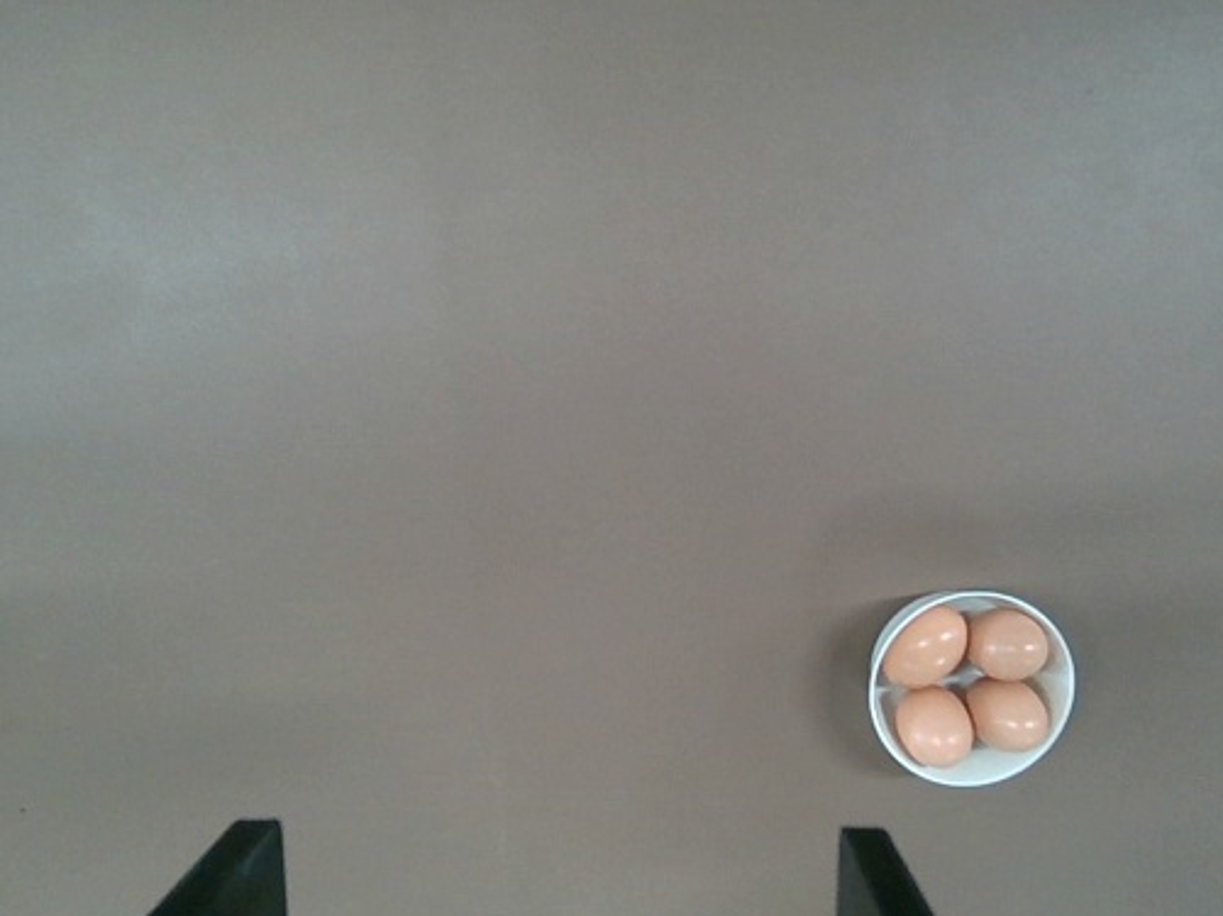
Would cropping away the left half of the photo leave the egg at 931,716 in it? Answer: Yes
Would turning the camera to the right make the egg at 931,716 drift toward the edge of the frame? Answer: No
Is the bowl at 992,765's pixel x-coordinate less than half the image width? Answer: No
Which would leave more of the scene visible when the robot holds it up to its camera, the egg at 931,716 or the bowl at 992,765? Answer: The egg
